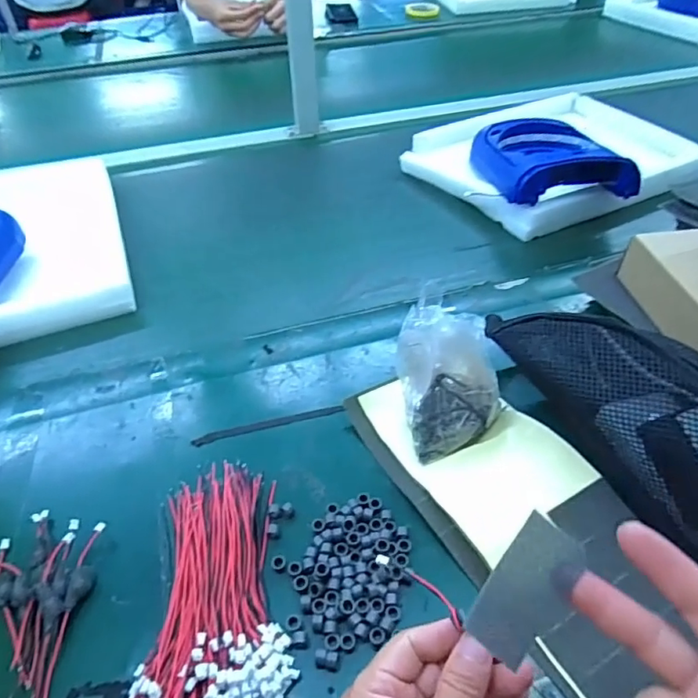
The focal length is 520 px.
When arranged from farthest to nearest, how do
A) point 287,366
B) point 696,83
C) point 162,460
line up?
1. point 696,83
2. point 287,366
3. point 162,460

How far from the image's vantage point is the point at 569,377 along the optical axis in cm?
44.1

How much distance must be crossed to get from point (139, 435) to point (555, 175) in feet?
1.83

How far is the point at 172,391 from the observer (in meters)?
0.51

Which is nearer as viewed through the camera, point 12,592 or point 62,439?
point 12,592

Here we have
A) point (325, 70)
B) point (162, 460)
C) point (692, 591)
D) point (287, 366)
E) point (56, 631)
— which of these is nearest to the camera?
point (692, 591)

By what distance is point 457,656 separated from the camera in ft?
0.86

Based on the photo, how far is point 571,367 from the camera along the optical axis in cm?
43.7

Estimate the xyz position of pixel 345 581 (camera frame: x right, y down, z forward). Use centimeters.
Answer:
(-0.3, 16.5, 36.9)

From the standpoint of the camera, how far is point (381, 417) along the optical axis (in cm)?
52.2

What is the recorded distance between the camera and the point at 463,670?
0.26m

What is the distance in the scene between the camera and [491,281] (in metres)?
0.62

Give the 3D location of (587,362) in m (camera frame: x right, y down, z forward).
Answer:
(0.196, 0.011, 0.427)

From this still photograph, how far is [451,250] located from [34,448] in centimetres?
54.7

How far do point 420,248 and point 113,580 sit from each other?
1.771 ft

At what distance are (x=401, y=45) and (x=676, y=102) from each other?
2.145 ft

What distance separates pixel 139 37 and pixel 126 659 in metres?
1.39

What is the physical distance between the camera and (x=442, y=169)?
2.558 feet

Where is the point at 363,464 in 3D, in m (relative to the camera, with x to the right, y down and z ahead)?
(0.012, 0.099, 0.448)

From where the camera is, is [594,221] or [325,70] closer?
[594,221]

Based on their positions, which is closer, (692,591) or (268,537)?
(692,591)

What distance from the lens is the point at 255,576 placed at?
37.2 centimetres

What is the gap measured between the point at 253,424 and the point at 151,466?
95 mm
